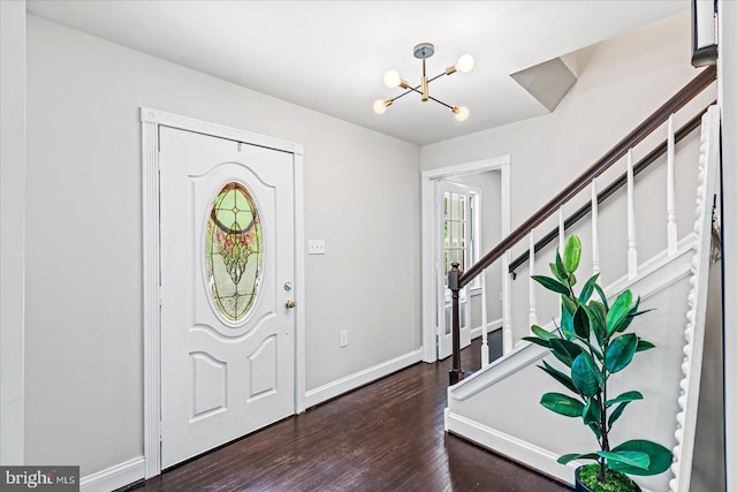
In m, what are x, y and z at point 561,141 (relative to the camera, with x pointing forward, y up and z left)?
(3.06, 0.87, -1.61)

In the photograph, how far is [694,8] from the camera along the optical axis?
3.52 ft

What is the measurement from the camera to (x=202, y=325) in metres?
2.34

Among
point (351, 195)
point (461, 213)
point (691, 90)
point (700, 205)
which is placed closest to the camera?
point (700, 205)

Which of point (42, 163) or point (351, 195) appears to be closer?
point (42, 163)

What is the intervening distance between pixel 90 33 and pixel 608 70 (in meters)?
3.43

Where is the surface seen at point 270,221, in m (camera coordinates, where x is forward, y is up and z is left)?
(2.70, 0.18, 0.72)

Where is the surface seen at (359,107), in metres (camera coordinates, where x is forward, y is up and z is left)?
(2.97, 1.12, 0.07)

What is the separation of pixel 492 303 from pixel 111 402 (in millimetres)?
4685

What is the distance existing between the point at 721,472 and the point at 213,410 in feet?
8.61

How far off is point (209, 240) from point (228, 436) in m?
1.31

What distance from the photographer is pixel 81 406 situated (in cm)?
187

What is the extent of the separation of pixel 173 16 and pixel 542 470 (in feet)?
10.2

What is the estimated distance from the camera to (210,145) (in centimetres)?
236

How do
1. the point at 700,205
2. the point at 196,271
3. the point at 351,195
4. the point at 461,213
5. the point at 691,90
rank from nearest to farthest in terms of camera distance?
the point at 700,205
the point at 691,90
the point at 196,271
the point at 351,195
the point at 461,213

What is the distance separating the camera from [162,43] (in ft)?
6.62

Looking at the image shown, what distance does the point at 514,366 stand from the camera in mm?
2205

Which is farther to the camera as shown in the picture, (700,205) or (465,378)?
(465,378)

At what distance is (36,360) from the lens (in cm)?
174

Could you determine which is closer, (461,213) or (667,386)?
(667,386)

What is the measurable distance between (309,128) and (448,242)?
2218 mm

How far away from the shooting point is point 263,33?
6.40 feet

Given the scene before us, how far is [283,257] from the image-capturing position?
2.79 m
